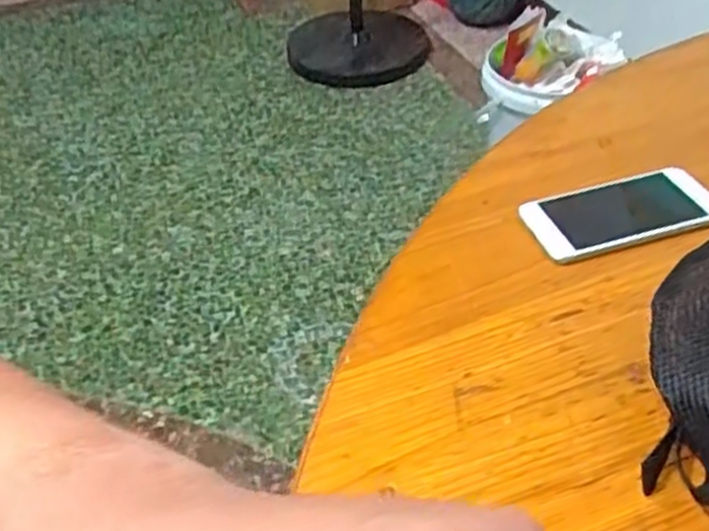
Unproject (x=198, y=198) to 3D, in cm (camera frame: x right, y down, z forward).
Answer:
(-36.9, -15.9, 188.7)

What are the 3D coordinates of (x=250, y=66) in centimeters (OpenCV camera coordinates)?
(-30.3, -57.9, 231.6)

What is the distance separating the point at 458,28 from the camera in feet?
7.606

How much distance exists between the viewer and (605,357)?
0.463 meters

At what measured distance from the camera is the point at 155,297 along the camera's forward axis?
1649mm

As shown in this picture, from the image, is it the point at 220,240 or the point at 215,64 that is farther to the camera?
the point at 215,64

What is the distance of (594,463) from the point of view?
413 millimetres

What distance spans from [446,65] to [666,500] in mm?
1959

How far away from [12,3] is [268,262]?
1541 millimetres

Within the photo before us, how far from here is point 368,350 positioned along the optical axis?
19.04 inches

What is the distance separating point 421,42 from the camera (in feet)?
7.440

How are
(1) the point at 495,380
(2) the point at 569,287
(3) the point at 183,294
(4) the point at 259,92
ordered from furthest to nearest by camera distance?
(4) the point at 259,92 > (3) the point at 183,294 > (2) the point at 569,287 > (1) the point at 495,380

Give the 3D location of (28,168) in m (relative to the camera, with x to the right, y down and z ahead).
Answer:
(-0.823, -0.245, 2.034)

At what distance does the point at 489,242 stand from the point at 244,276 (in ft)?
3.852

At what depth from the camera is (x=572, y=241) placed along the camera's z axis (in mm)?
531

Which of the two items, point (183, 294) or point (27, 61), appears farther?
point (27, 61)

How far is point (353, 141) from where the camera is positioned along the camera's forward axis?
1974 millimetres

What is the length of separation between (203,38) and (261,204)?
2.610 ft

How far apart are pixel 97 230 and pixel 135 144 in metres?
0.350

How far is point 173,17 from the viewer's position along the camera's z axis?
2.634 m

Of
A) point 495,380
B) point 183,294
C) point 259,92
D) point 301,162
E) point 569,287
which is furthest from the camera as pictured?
point 259,92

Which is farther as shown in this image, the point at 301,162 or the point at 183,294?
the point at 301,162

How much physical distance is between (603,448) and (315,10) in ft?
7.341
